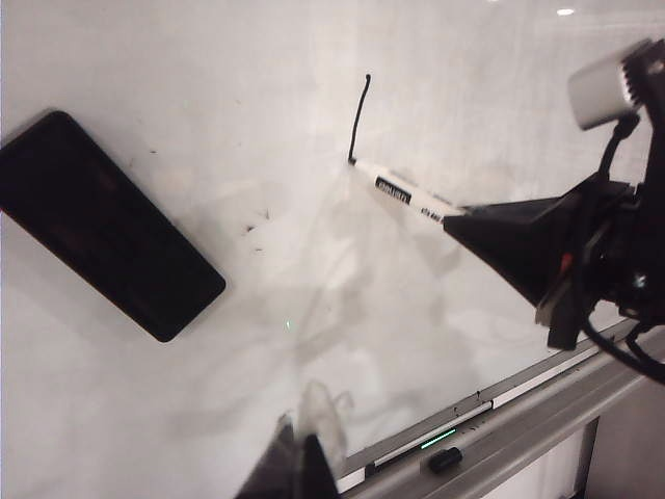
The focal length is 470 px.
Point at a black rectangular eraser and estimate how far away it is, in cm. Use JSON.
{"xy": [105, 222], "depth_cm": 23.0}
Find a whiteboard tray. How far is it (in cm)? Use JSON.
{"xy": [540, 417], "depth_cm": 54.1}
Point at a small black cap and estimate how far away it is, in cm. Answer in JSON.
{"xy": [446, 457], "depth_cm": 46.7}
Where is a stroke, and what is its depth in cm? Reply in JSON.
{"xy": [354, 128], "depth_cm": 32.5}
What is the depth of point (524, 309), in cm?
52.4
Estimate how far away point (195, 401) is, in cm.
31.0
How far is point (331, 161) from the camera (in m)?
0.321
